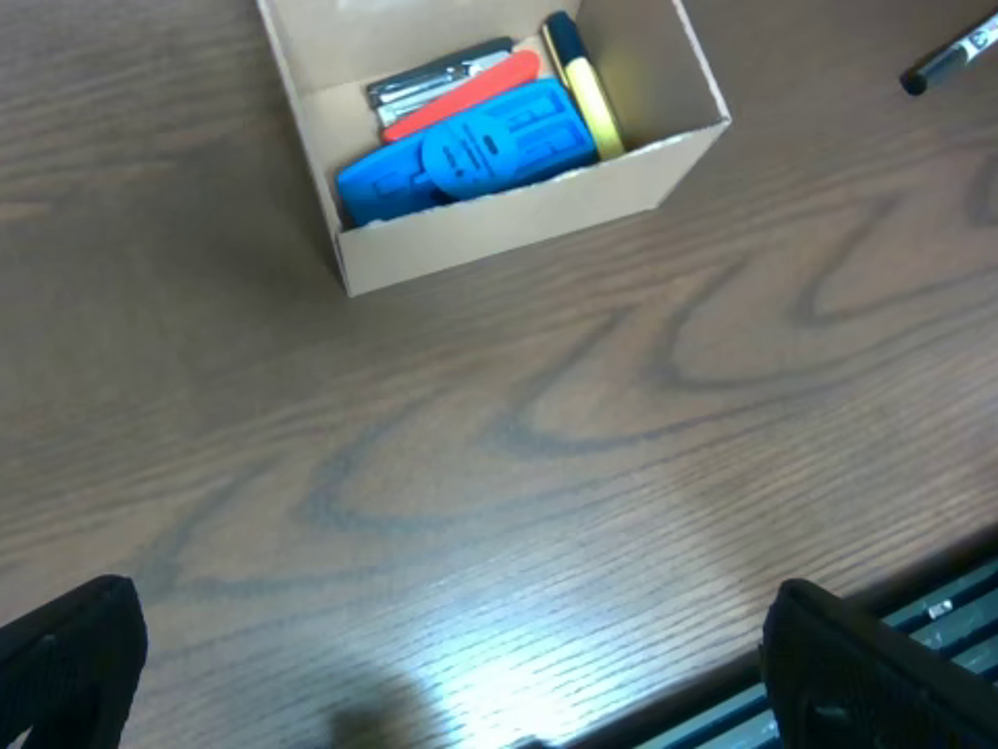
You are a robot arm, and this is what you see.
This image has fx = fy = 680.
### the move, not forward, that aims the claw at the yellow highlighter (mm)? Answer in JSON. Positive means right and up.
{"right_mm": 68, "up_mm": 73}

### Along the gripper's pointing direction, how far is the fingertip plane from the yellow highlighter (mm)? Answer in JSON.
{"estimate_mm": 372}

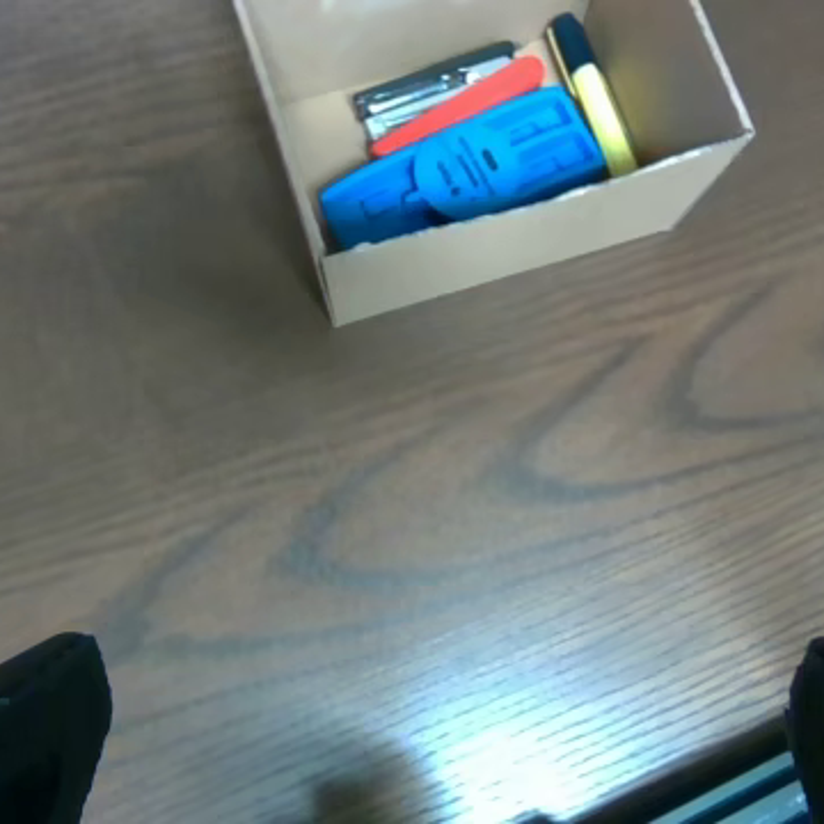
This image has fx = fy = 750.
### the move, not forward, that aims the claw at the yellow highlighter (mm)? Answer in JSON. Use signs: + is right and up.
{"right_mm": 69, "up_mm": 73}

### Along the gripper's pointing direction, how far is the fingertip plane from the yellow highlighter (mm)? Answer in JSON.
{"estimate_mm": 373}

